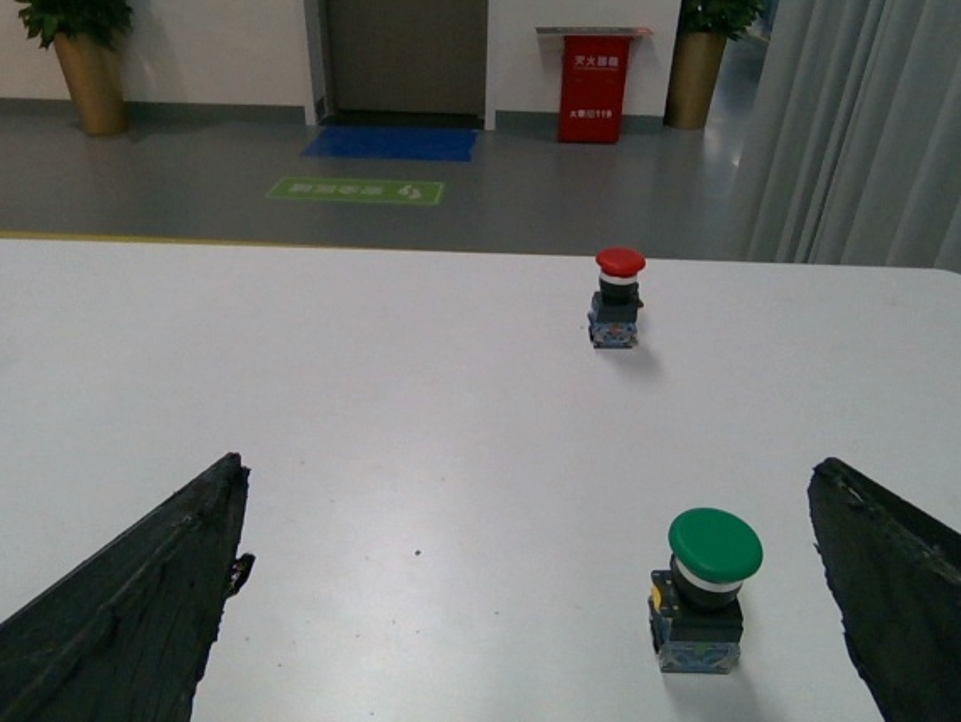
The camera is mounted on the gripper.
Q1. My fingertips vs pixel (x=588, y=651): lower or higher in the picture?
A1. Higher

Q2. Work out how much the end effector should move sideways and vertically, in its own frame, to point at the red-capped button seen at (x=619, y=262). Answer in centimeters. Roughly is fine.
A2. 11 right, 14 down

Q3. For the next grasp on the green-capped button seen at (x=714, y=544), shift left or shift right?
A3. right

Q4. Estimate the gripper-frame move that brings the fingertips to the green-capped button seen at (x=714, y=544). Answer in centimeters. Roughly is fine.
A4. 9 right, 14 down, 11 forward

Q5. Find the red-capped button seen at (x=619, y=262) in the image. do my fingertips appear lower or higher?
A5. Lower

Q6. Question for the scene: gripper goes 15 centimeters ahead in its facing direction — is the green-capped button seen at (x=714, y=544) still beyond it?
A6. No

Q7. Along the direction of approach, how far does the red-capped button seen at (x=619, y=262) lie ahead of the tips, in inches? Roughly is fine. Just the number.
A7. 15

